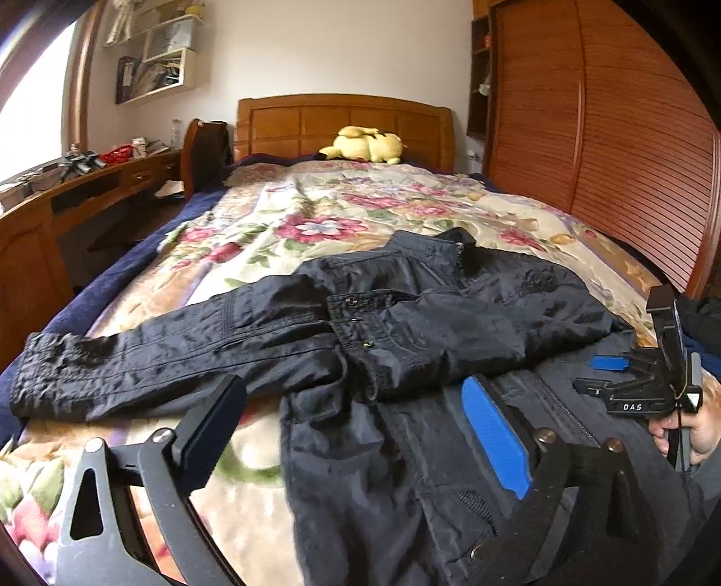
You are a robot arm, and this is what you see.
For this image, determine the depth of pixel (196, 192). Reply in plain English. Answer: The distance from the camera to pixel (196, 192) comes out to 946 mm.
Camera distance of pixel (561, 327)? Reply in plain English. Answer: From where the picture was taken, pixel (561, 327) is about 283 mm away.
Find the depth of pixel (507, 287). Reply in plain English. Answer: The z-distance from the camera to pixel (507, 287) is 371 mm.
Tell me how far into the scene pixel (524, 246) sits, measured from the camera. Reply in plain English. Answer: The distance from the camera to pixel (524, 246) comes out to 586 mm.
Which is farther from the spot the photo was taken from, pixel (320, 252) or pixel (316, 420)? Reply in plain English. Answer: From the camera's viewpoint, the farther of pixel (320, 252) and pixel (316, 420) is pixel (320, 252).
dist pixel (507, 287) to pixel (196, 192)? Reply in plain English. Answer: The distance of pixel (507, 287) from pixel (196, 192) is about 1129 mm.
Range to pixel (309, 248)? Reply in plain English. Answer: In this image, the depth of pixel (309, 248) is roughly 504 mm.
